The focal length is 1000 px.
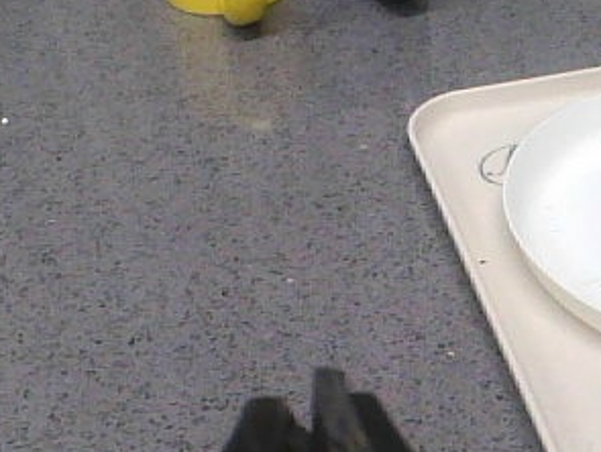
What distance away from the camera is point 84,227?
462mm

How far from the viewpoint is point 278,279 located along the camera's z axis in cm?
41.9

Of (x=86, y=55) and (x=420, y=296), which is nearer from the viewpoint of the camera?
(x=420, y=296)

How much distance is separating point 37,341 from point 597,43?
0.34 m

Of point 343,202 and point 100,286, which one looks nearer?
point 100,286

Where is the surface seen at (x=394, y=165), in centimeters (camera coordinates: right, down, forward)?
(4.5, -2.9, 47.9)

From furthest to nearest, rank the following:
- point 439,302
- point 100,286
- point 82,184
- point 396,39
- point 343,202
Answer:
point 396,39 → point 82,184 → point 343,202 → point 100,286 → point 439,302

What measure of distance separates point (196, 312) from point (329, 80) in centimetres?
19.3

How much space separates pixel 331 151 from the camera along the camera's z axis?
49.4 cm

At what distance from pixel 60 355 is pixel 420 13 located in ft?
1.06

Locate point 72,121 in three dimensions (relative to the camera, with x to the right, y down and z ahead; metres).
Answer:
(-0.123, -0.056, 0.540)

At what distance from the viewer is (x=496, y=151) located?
1.568 feet

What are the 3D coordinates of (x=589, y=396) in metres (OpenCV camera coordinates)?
(0.102, 0.060, 0.353)

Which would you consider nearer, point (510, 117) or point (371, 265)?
point (371, 265)

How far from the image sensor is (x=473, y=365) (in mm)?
370

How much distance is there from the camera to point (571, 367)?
36.4 cm

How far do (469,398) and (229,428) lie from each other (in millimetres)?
87

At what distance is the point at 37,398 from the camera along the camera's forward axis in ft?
1.24

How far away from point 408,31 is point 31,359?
30.6 cm

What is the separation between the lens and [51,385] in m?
0.38

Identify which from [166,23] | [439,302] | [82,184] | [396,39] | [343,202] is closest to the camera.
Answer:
[439,302]

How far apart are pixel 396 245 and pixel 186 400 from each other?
118 millimetres

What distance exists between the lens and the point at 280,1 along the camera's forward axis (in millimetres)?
635
